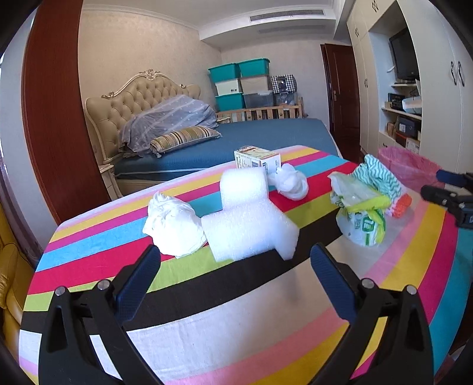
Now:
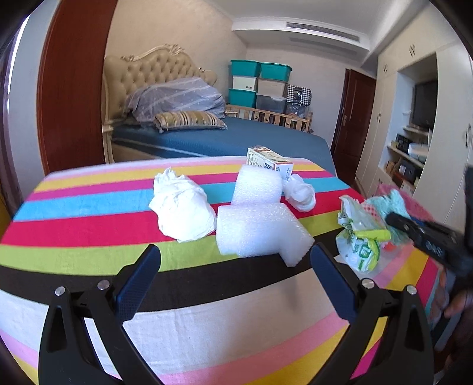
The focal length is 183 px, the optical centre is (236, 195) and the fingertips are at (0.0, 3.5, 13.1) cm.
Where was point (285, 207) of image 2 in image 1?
[269, 202]
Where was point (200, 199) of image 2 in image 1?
[185, 214]
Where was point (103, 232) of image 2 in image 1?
[113, 263]
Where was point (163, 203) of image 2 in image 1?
[153, 226]
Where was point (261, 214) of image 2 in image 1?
[243, 216]
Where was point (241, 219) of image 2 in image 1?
[225, 225]
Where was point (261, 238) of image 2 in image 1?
[250, 239]
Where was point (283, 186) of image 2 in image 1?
[271, 180]
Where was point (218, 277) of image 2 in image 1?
[215, 284]
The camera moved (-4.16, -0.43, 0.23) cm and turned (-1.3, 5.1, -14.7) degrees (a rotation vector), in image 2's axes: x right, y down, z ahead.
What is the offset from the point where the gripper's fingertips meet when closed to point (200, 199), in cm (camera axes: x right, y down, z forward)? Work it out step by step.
In image 1: (185, 214)
Lens distortion: small
Without the rotation = (185, 214) rotated by (1.3, -5.1, 14.7) degrees = (164, 194)
Shift in x = 164 - 200 = -36 px
Pixels from centre = 164 - 236 = -72 px
Depth = (focal length * move right - pixels from centre * move ahead) / shift = (183 * (-4.16) - (-72) * 0.23) / (-36) = (-761.28 - (-16.56)) / (-36) = -744.72 / (-36) = 20.7 cm
Right of the camera = (x - centre x) * depth / focal length = (200 - 236) * 20.7 / 183 = -4.1 cm
Down from the camera = (y - centre y) * depth / focal length = (199 - 195) * 20.7 / 183 = 0.5 cm
Offset = (right, down, depth) - fingertips = (-4.1, 0.5, 20.7) - (0.0, 3.5, 13.1) = (-4.1, -3.0, 7.6) cm
Would closing now pinch that exact spot? no
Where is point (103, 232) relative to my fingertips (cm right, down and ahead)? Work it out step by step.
In image 1: (113, 263)
Lens distortion: too large to triangulate
Estimated depth: about 19.3 cm
Right of the camera: about -17.8 cm
Down from the camera: about 5.0 cm
Offset = (right, down, depth) - fingertips = (-17.8, 5.0, 19.3) - (0.0, 3.5, 13.1) = (-17.8, 1.5, 6.2) cm
Would closing now pinch that exact spot? no
